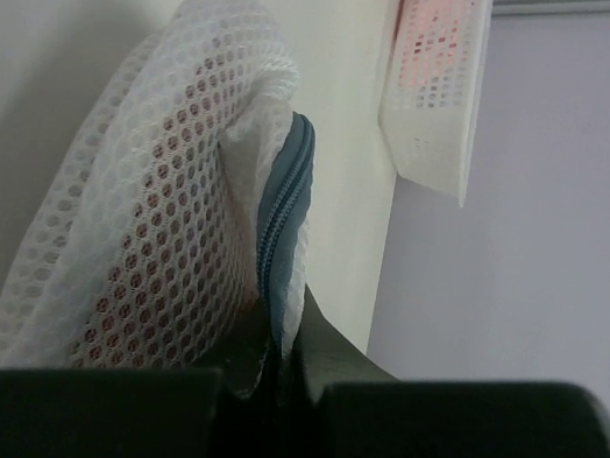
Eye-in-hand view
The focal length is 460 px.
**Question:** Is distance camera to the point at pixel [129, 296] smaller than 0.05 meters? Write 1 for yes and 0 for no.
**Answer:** 0

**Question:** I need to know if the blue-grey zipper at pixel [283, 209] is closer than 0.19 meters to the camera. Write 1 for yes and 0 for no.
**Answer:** 1

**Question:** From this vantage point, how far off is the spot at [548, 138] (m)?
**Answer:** 0.732

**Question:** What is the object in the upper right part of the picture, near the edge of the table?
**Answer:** A white plastic basket with holes

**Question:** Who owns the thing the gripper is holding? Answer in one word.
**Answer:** Unknown

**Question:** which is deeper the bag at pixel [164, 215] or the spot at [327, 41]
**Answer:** spot at [327, 41]

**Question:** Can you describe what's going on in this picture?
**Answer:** A dark gripper at the bottom of the view is pinching a white mesh bag by its blue-grey zipper, and something reddish shows through the mesh. Behind it is a pale surface, with a white perforated plastic basket near its edge. The area beyond is a plain grey.

